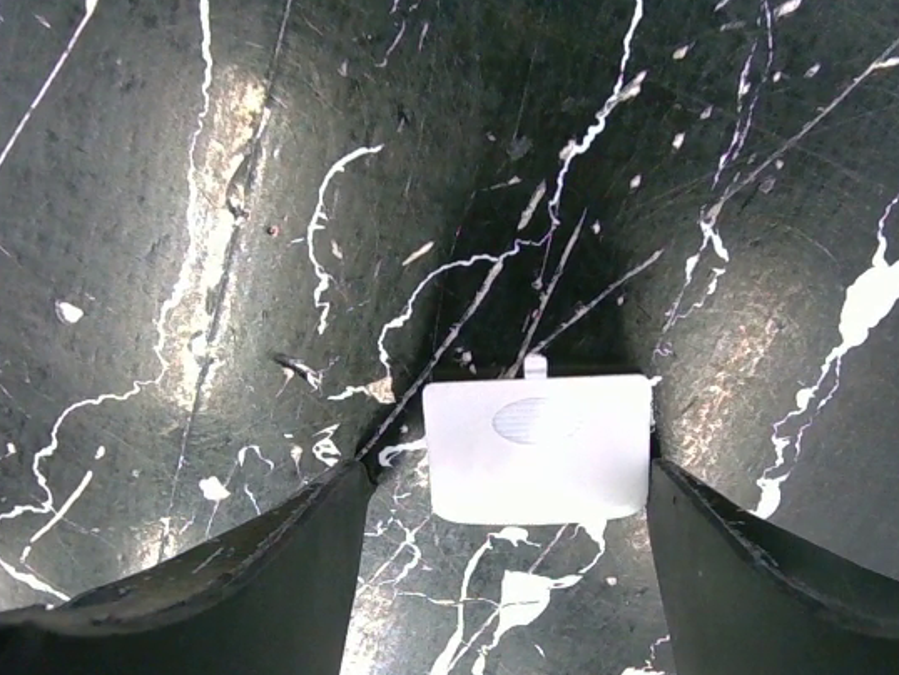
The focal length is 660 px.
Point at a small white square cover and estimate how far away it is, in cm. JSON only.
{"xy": [533, 451], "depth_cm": 14.4}
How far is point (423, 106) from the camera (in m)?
0.120
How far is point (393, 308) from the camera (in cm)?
13.6
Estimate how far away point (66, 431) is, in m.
0.148
